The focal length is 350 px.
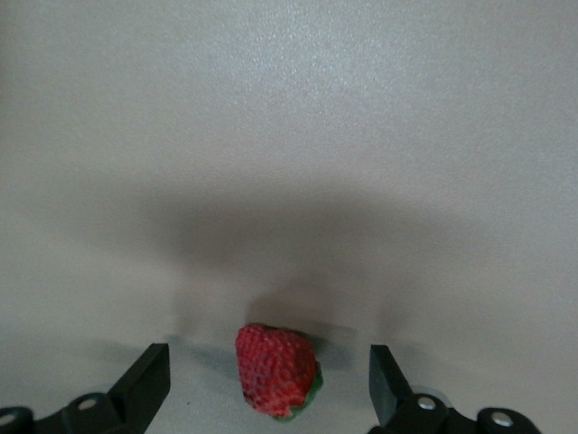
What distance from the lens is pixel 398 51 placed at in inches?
4.99

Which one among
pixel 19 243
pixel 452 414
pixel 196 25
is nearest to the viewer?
pixel 452 414

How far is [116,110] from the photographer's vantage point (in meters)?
0.134

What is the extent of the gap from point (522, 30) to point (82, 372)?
0.749 ft

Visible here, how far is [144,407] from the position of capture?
125mm

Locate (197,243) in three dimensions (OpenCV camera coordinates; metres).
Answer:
(-0.039, 0.009, 0.145)

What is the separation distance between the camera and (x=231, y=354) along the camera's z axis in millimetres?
155

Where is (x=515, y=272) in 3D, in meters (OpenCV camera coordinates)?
(0.092, 0.021, 0.143)

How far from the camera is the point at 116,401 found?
0.113m

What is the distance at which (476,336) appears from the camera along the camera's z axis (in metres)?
0.150

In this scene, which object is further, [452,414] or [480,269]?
[480,269]

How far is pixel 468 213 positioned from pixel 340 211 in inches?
2.01

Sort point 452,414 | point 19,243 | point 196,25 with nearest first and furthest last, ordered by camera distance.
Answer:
point 452,414 → point 196,25 → point 19,243

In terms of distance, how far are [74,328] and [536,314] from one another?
0.659 ft

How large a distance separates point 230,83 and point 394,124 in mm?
63

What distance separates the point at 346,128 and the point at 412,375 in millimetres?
111

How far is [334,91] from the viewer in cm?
13.0

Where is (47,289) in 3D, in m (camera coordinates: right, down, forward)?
(-0.107, 0.030, 0.151)

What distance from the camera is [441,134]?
0.435 feet

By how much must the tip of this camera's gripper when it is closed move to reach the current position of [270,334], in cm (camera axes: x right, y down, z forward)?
(0.2, -1.6, -2.3)

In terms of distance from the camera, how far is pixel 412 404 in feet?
0.344

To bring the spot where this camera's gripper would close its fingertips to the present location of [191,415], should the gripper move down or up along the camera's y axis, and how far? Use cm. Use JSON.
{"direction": "down", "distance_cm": 2.9}

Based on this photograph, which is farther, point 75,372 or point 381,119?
point 75,372

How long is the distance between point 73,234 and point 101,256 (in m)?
0.014

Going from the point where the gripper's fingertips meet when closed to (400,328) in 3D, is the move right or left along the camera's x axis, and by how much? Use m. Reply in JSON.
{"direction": "right", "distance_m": 0.057}

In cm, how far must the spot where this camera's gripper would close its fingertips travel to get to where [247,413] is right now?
2.9
